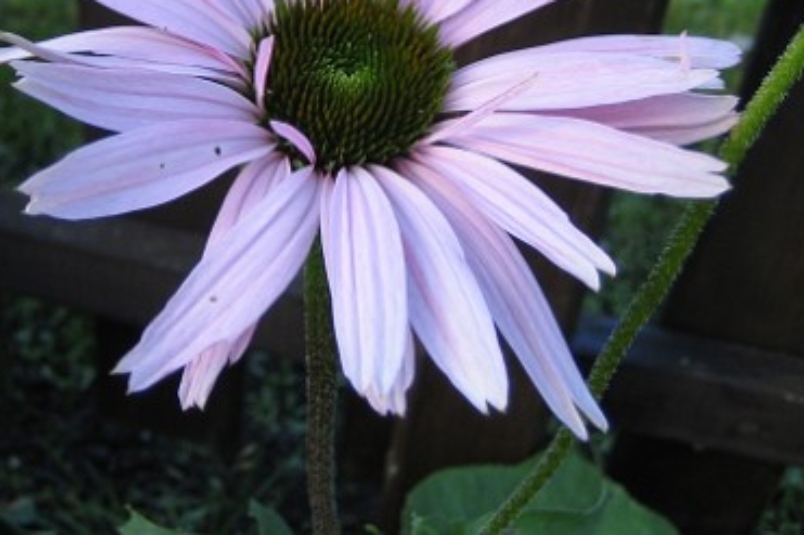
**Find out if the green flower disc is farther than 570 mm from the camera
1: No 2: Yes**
1

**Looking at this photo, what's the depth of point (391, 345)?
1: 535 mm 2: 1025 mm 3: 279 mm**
3

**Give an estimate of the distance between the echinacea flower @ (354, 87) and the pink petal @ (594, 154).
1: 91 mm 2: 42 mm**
2

